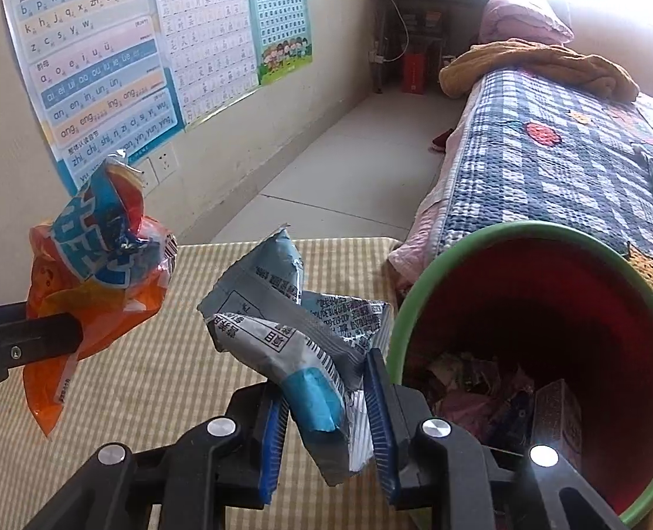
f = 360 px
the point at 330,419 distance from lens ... 8.5 centimetres
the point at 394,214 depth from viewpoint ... 119.5 centimetres
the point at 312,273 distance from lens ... 40.7 centimetres
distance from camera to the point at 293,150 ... 148.0 centimetres
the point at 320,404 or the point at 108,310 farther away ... the point at 108,310
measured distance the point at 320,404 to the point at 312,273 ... 32.2 centimetres
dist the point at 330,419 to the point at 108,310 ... 10.7 centimetres
